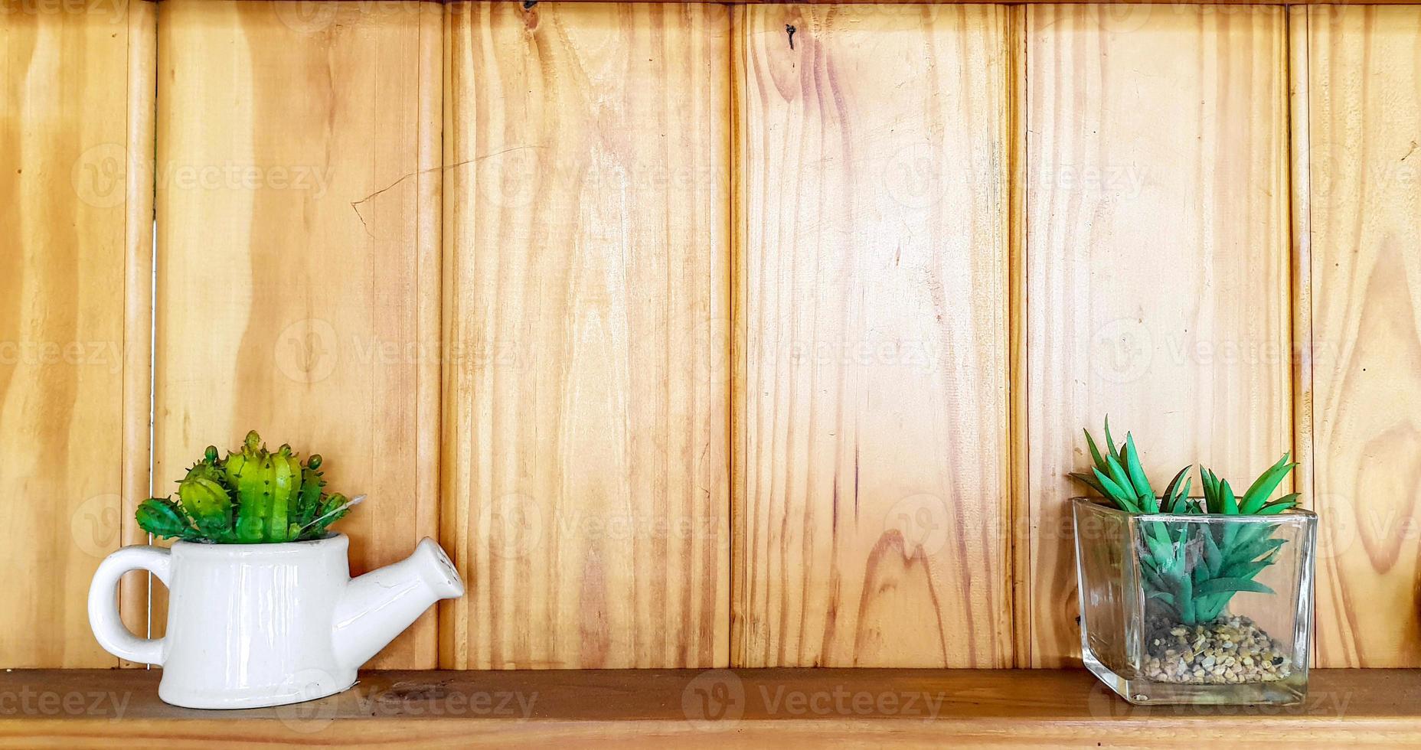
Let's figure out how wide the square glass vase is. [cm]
9.0 centimetres
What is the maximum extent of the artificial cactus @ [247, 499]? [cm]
8.4 centimetres
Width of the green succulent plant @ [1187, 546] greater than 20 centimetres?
no
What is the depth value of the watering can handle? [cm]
52.1 centimetres
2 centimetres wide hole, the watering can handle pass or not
no
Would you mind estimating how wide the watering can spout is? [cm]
2.7 centimetres
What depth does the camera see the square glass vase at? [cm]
50.0 centimetres
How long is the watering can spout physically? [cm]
5.8 centimetres
